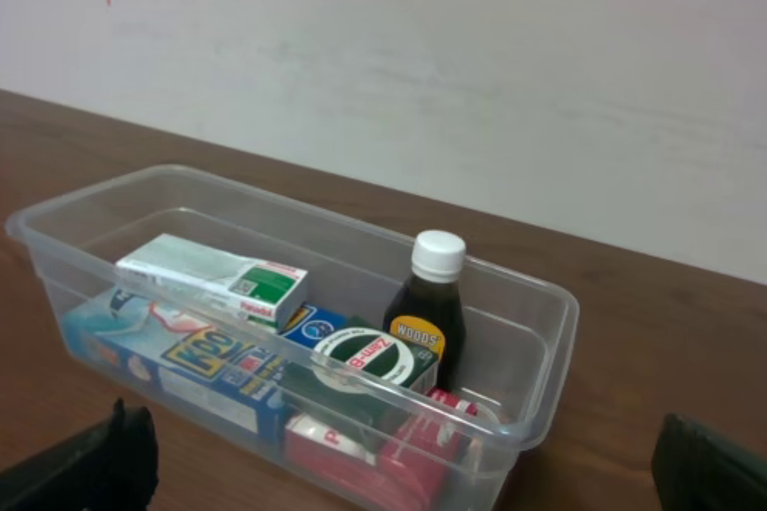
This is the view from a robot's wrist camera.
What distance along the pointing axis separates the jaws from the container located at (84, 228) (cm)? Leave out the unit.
24
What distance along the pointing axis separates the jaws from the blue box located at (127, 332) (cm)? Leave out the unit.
19
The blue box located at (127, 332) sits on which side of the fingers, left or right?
left
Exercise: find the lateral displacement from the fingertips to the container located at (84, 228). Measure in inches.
left: 9
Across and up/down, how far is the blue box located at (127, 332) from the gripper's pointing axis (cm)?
left: 17, then down: 10
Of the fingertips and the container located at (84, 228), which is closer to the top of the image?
the container located at (84, 228)
